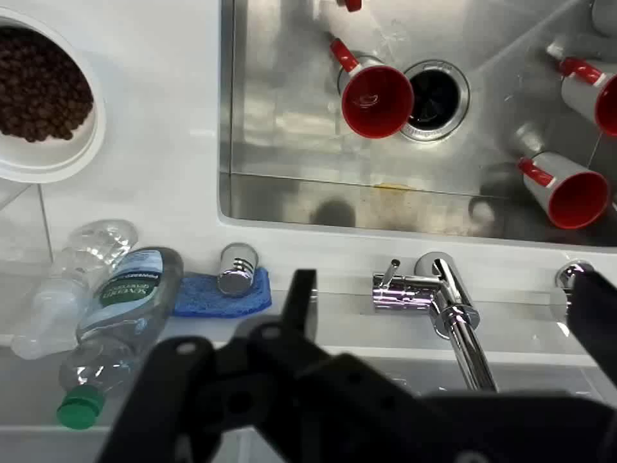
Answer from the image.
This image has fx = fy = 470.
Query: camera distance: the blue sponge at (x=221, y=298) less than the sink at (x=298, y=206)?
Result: yes
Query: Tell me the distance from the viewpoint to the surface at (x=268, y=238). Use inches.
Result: 22.9 in
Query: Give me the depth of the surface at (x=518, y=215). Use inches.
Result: 27.8 in
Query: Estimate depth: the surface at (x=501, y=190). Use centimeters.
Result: 75.0 cm
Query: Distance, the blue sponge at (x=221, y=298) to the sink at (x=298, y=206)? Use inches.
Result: 6.7 in
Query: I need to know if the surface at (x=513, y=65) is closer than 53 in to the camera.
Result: yes
